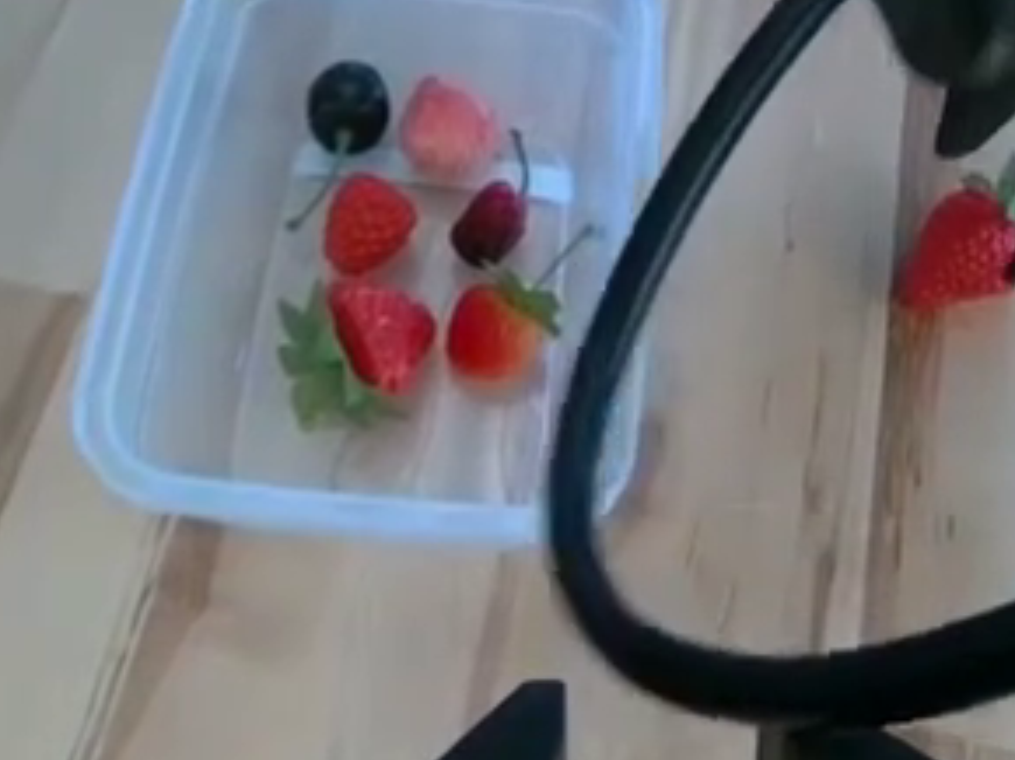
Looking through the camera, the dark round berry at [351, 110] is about 12.6 inches away.
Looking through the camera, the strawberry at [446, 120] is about 12.6 inches away.
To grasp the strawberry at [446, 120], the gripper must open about 1.1 inches.
